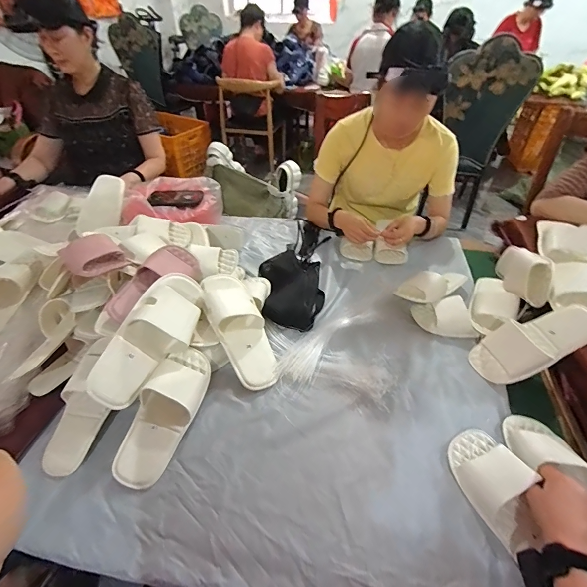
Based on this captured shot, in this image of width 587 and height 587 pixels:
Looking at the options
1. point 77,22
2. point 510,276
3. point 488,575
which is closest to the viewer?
point 488,575

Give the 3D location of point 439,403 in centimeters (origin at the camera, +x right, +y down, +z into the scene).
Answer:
(28.5, 21.3, 65.4)

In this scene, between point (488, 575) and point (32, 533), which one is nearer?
point (488, 575)

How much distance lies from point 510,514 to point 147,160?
1633 millimetres

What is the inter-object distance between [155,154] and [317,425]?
137.1 cm

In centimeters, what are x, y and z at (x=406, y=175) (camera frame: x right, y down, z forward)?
(36.2, -37.6, 107.0)

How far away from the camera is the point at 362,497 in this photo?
54.1 cm

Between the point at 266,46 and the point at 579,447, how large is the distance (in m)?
2.709

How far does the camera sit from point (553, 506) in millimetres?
452

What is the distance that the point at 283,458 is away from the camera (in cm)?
57.5

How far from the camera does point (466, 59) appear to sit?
1.658 meters

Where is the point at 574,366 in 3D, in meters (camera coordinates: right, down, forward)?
(0.529, 0.137, 0.632)

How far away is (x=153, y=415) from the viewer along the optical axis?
23.80 inches

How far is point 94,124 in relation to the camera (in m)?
1.357

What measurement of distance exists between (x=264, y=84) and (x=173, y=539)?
8.983 feet

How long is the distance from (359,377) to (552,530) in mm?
350

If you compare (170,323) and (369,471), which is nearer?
(369,471)

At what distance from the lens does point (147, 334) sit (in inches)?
25.14

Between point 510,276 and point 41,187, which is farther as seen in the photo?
point 41,187

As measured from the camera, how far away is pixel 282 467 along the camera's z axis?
22.23 inches

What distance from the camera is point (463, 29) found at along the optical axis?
1.940 m

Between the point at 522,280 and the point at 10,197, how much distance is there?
167.3 centimetres

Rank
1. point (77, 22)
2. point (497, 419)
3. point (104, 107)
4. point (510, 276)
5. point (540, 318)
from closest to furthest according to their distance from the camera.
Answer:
point (497, 419) → point (540, 318) → point (510, 276) → point (77, 22) → point (104, 107)
